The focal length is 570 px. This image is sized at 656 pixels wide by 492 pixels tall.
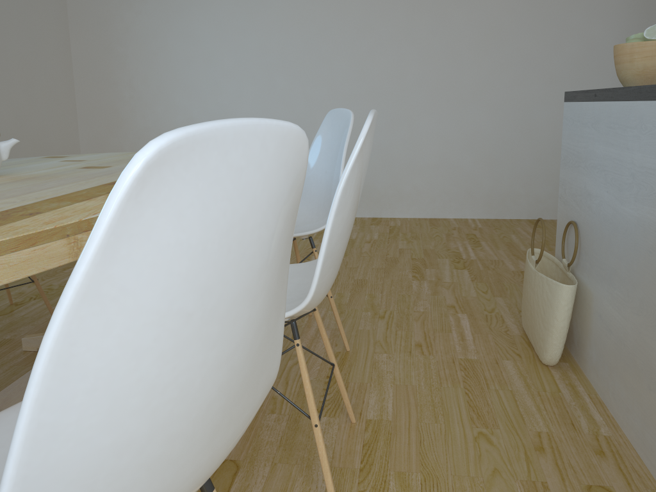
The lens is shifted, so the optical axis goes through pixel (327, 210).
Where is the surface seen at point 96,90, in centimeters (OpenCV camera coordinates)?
(-195, -101, 478)

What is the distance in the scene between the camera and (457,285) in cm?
289

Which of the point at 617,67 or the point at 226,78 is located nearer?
the point at 617,67

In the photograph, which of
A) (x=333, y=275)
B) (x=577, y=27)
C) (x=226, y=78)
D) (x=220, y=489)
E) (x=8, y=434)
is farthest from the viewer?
(x=226, y=78)

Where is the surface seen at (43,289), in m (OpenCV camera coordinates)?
(-1.47, 0.41, 2.93)

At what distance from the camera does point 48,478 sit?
1.47 ft

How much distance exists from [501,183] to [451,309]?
220 centimetres

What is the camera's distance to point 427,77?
440 centimetres

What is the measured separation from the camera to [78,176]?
5.20 ft

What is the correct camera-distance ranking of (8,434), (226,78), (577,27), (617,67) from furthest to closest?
(226,78) > (577,27) > (617,67) > (8,434)

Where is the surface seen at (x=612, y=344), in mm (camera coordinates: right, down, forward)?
(841, 399, 1678)

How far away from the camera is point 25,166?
6.16ft

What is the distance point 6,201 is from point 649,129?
151cm

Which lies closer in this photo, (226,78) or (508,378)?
(508,378)

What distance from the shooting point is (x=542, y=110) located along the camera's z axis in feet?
14.2

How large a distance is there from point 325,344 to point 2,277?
35.5 inches

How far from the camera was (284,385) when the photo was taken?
1882mm

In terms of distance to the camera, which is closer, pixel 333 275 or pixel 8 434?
pixel 8 434

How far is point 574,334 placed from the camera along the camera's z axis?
80.7 inches

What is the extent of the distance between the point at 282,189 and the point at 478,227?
3.81 meters

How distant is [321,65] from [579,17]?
76.7 inches

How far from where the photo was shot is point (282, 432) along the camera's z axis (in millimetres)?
1611

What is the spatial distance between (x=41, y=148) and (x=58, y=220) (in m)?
3.86
